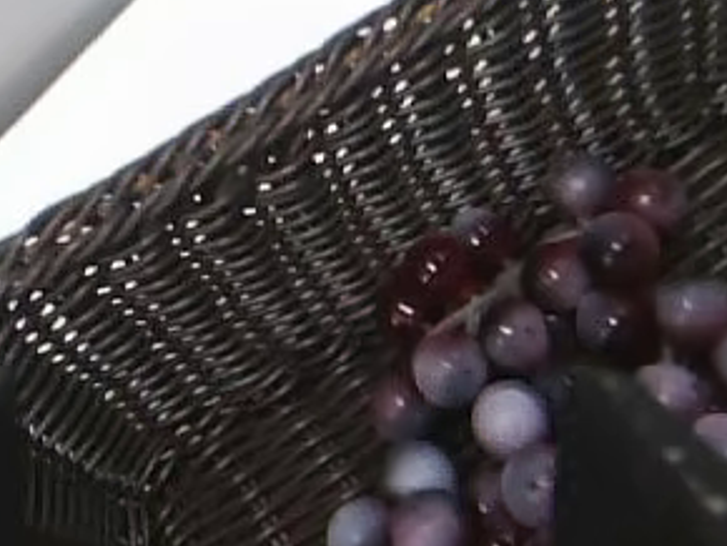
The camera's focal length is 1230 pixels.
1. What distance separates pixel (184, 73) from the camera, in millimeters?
Depth: 452 millimeters.
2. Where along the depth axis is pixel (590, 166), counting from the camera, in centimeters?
Close to 39.3 centimeters.
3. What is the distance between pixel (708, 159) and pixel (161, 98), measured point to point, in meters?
Roughly 0.192 meters in a straight line.
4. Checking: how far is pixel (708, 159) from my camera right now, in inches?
About 15.7 inches.
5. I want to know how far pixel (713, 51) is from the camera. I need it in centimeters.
Roughly 39.3 centimeters.
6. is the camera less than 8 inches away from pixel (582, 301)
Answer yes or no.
No.
